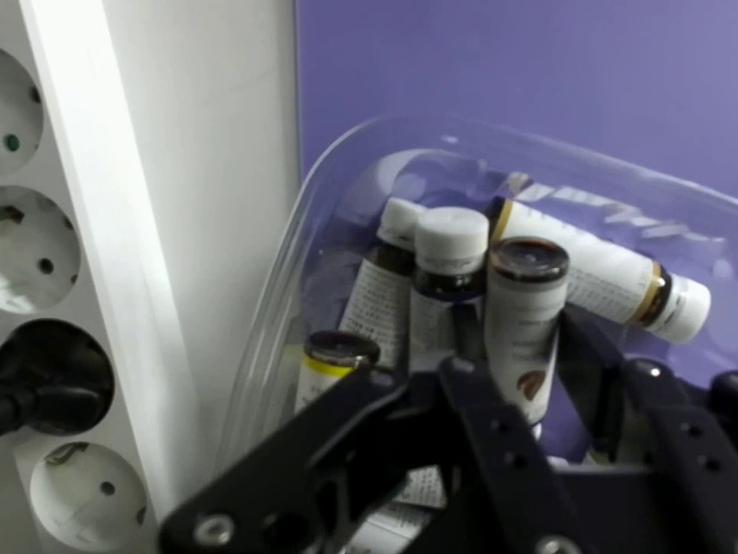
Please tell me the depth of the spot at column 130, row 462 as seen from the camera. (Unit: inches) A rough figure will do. 8 inches.
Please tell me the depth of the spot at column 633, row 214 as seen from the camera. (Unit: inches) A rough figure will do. 8 inches.
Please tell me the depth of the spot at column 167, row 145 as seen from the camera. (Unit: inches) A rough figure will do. 8 inches.
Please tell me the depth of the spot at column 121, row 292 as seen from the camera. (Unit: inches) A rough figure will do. 8 inches.
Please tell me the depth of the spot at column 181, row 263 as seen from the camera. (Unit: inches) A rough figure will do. 9 inches.
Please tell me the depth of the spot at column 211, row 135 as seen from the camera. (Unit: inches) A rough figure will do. 8 inches.
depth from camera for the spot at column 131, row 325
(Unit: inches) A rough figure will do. 8 inches.
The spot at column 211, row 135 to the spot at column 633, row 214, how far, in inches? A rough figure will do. 6 inches.
